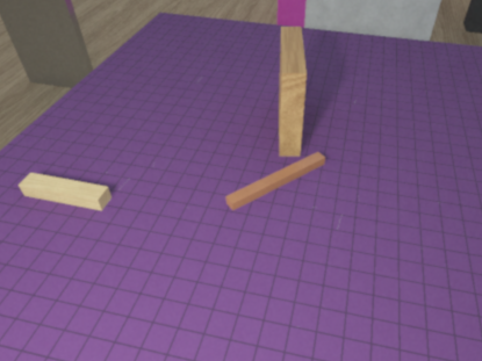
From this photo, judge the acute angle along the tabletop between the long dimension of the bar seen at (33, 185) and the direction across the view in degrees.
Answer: 16 degrees.
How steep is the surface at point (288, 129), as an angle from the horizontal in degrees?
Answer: 90 degrees.
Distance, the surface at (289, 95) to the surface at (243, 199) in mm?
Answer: 113 millimeters.
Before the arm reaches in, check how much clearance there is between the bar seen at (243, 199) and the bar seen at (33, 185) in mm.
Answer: 116 millimeters.
